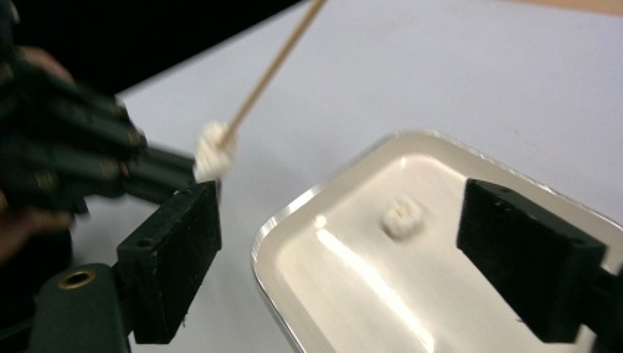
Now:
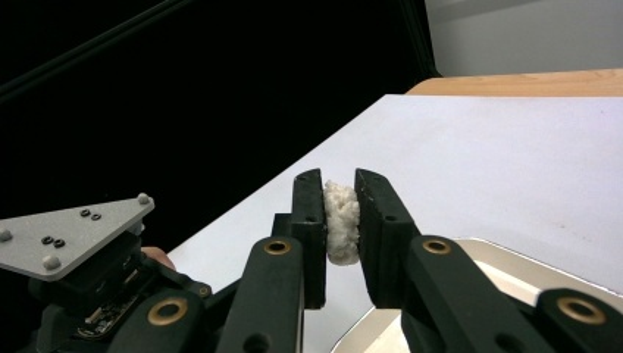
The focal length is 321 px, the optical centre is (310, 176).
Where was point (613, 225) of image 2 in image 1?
[562, 136]
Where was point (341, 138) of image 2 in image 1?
[299, 17]
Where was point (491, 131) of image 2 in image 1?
[465, 31]
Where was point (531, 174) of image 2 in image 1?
[497, 79]
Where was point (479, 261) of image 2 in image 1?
[430, 156]
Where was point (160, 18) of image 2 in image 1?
out of view
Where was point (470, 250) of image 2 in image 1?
[424, 145]
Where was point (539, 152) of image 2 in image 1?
[510, 59]
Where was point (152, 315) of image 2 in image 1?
on the gripper
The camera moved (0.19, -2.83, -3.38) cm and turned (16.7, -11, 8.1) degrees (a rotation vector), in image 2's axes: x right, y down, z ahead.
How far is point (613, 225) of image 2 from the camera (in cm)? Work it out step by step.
In image 1: (562, 136)
Lens distortion: small
With the camera's turn undone = (562, 136) rotated by (-16.7, 11, -8.1) degrees = (673, 185)
Parallax in x = 673 - 613 = 60 px
Pixels from centre = 673 - 310 = 363 px
Depth = (focal length · move right - pixels from centre · move ahead) / parallax = (321 · 0.19 - 363 · (-3.38)) / 60 = (60.99 - (-1226.94)) / 60 = 1287.93 / 60 = 21.5 cm
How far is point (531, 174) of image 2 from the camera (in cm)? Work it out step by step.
In image 1: (497, 79)
Lens distortion: small
With the camera's turn undone = (497, 79) rotated by (-16.7, 11, -8.1) degrees = (565, 138)
Parallax in y = 138 - 174 = -36 px
Pixels from centre = 138 - 176 = -38 px
Depth = (focal length · move down - pixels from centre · move ahead) / parallax = (321 · (-2.83) - (-38) · (-3.38)) / (-36) = (-908.43 - 128.44) / (-36) = -1036.87 / (-36) = 28.8 cm
